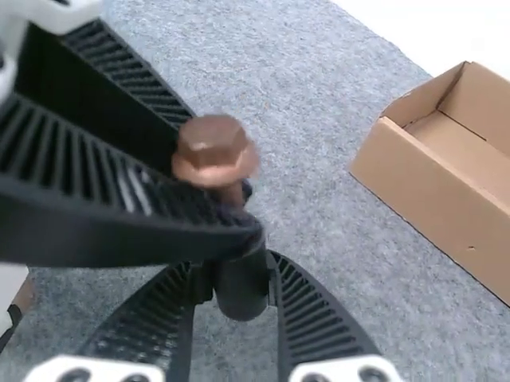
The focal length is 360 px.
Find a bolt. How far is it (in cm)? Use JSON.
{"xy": [216, 153], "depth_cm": 8.3}
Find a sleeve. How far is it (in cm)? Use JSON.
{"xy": [239, 297], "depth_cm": 12.2}
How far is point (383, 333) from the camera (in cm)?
24.9
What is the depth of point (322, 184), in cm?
32.2
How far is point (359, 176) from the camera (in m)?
0.332
